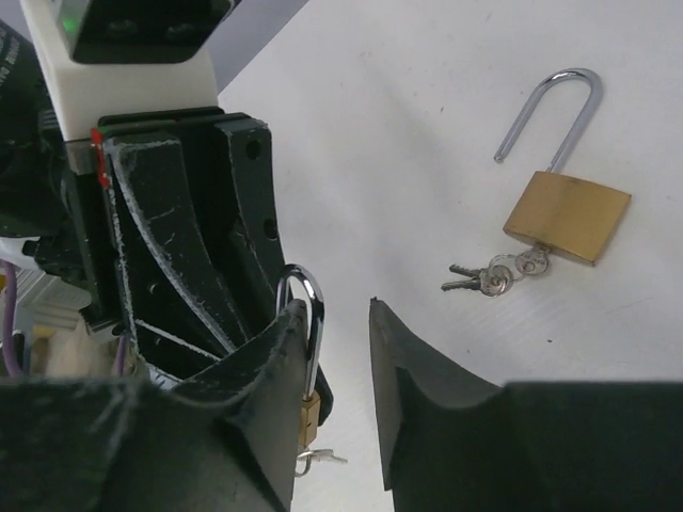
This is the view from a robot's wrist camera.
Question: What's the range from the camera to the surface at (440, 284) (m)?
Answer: 0.291 m

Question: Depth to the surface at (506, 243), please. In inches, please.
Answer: 10.8 in

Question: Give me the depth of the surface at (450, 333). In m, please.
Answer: 0.275 m

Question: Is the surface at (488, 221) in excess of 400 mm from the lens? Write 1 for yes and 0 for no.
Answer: 0

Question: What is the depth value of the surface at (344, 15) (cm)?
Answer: 46.1 cm

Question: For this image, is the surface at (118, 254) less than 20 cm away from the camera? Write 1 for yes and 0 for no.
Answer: 1

